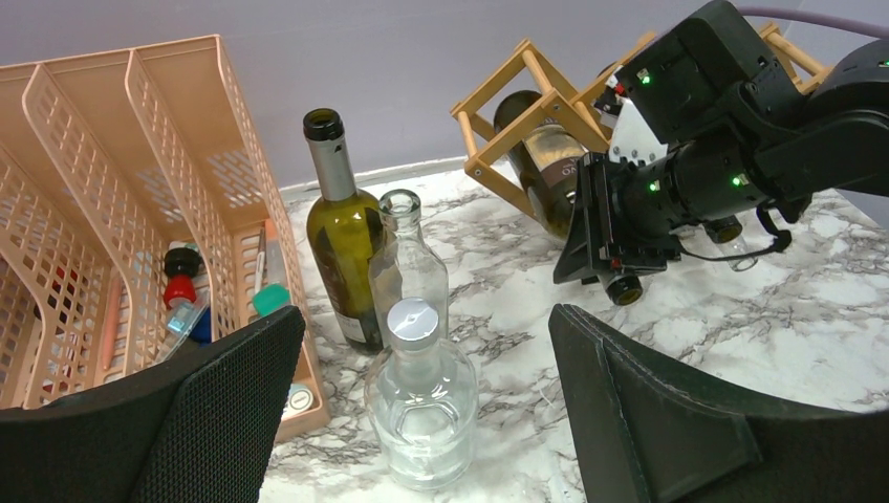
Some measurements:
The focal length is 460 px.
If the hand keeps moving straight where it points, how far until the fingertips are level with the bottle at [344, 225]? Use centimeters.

About 18.8 cm

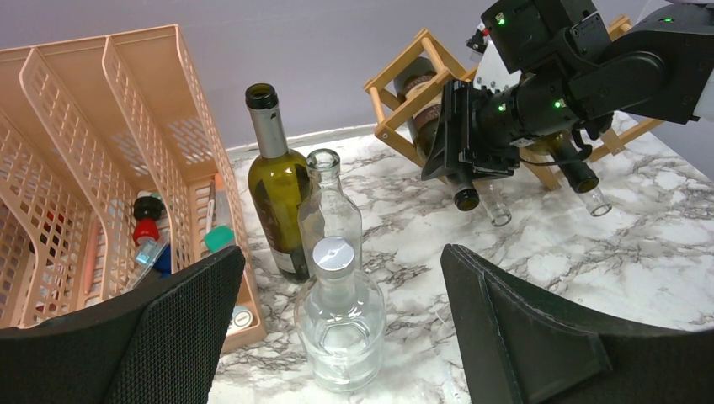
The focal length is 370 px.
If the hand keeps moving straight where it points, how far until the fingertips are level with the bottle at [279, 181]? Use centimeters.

About 18.8 cm

